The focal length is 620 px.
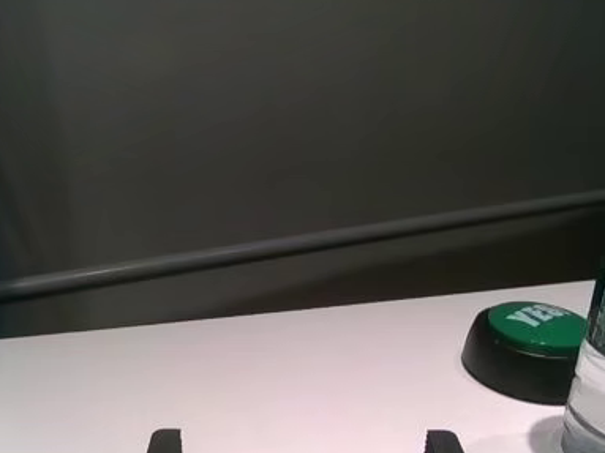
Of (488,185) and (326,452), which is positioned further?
(488,185)

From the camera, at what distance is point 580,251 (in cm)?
114.5

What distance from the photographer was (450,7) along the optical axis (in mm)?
888

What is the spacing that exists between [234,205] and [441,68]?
0.356 m

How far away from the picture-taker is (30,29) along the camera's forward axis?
67.6 centimetres

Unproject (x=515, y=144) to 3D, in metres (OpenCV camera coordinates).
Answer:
(0.338, -0.129, 1.017)

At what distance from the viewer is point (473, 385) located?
1.239 ft

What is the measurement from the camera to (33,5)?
669mm

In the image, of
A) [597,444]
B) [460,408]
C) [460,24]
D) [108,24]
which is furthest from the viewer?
[460,24]

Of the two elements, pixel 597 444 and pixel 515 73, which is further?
pixel 515 73

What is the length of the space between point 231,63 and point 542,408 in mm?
571

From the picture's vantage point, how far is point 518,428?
1.098ft

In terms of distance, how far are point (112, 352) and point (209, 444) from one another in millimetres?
127

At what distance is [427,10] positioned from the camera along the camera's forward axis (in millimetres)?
874

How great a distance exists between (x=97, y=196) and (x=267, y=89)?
0.840ft

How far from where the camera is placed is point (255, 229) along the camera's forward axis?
0.870 m

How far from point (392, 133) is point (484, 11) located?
0.697ft

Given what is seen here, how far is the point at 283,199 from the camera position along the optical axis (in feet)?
2.860

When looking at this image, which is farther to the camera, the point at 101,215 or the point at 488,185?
the point at 488,185

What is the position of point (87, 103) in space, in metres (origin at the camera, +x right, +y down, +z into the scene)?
(-0.252, -0.144, 0.726)

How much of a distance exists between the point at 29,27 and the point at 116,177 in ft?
0.631

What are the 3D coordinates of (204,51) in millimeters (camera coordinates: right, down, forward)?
(-119, -210, 762)

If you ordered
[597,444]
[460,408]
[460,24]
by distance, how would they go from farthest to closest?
1. [460,24]
2. [460,408]
3. [597,444]
